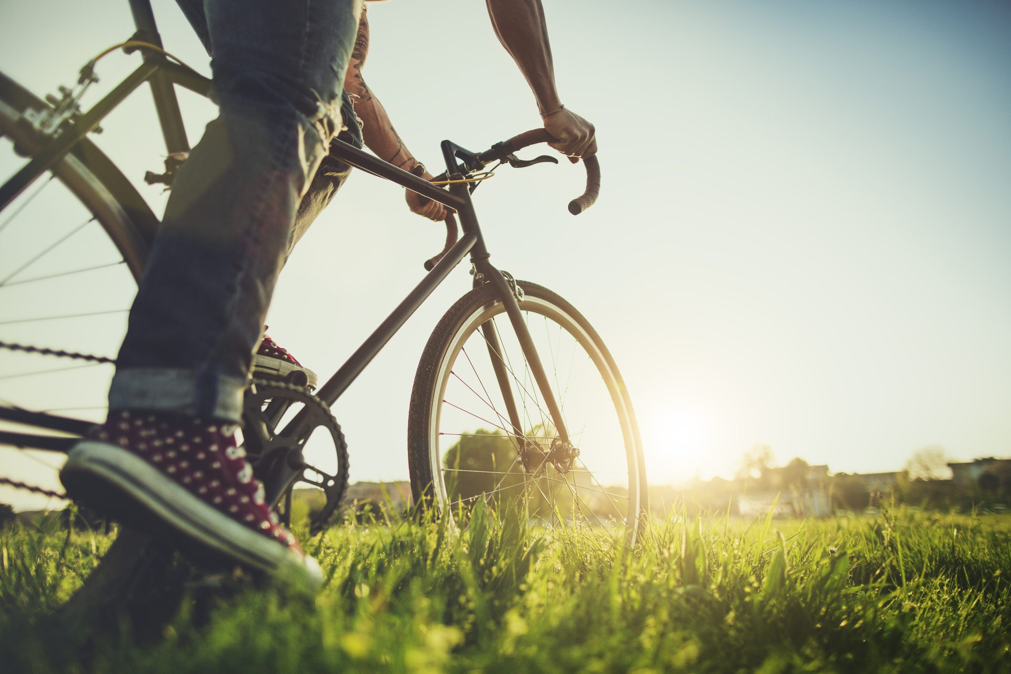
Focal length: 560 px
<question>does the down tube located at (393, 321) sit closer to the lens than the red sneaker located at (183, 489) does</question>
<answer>no</answer>
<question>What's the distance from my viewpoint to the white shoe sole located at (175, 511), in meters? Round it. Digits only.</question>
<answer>0.51</answer>
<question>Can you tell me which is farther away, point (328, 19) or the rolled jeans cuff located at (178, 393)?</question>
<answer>point (328, 19)</answer>
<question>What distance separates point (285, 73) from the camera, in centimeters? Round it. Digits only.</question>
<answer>63</answer>
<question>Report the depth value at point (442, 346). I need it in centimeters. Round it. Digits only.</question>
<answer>97</answer>
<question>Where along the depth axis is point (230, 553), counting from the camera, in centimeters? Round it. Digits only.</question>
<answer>52</answer>
